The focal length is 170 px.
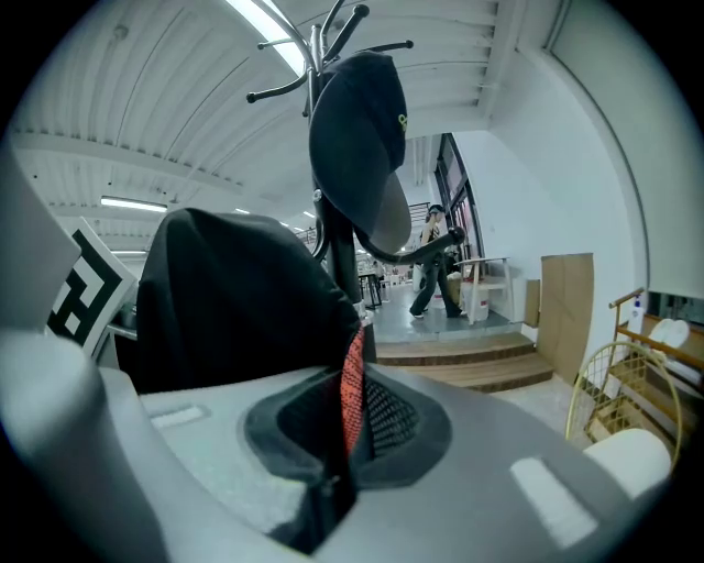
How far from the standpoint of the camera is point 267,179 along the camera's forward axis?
239.1cm

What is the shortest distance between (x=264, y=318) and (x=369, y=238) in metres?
0.120

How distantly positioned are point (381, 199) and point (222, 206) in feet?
12.467

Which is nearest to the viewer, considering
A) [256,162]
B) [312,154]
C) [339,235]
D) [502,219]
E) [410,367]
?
[312,154]

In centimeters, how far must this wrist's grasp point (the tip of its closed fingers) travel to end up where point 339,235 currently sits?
10.5

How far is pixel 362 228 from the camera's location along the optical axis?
0.451 ft

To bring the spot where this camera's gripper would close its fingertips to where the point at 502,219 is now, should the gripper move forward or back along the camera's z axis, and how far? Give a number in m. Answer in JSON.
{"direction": "forward", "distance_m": 1.572}

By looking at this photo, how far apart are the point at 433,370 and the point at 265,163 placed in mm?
3360

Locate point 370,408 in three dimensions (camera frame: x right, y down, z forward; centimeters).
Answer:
(1.0, 7.5, 8.1)

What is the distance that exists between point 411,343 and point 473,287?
3.116 feet

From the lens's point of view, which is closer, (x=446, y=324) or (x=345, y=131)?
(x=345, y=131)

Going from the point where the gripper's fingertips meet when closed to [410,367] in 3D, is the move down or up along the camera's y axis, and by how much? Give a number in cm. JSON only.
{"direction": "down", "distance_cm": 79.9}

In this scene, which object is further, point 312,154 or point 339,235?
point 339,235

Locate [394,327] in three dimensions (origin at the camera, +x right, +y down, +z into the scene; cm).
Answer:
(58.2, 67.3, 226.0)

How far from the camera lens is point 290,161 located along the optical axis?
2.090m

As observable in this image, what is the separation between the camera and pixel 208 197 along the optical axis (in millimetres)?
2241

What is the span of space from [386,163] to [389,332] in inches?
85.44

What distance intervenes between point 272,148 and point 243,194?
1111mm

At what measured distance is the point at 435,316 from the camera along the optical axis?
2322 millimetres

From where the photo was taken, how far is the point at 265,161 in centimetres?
197.1

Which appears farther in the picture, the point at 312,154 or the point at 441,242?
the point at 441,242

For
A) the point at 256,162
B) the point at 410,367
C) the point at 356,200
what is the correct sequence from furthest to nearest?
the point at 256,162 → the point at 410,367 → the point at 356,200

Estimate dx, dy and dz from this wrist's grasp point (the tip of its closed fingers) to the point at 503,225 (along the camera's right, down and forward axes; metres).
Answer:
(1.978, -0.759, 1.576)

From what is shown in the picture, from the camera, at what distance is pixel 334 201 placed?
4.37 inches

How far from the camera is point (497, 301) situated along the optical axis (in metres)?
1.730

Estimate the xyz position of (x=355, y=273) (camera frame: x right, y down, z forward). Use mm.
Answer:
(3, -6, 165)

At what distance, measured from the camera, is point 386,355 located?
1590 mm
